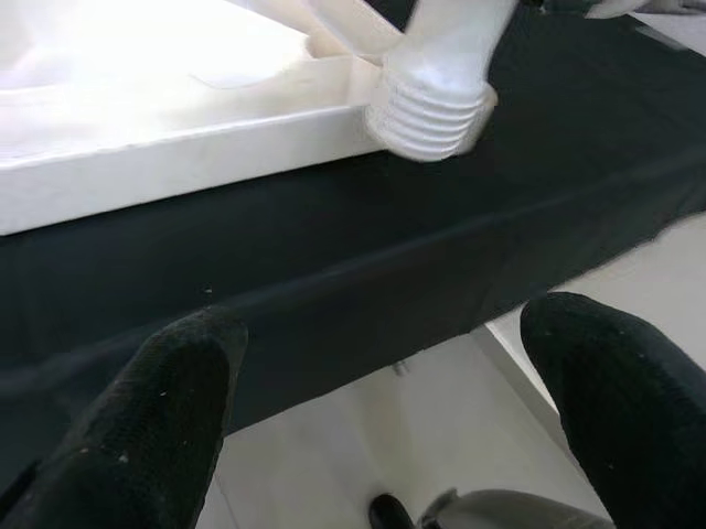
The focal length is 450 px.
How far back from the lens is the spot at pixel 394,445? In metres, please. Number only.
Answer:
0.865
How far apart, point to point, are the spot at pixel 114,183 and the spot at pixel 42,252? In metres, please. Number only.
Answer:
0.046
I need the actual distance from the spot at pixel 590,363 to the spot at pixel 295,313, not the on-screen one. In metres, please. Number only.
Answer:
0.165
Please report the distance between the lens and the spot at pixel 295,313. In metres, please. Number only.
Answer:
0.225
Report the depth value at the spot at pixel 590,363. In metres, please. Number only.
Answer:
0.077
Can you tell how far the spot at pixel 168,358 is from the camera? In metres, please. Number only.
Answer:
0.073
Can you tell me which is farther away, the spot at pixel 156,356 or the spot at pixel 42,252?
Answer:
spot at pixel 42,252
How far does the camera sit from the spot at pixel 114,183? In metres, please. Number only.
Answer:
0.212
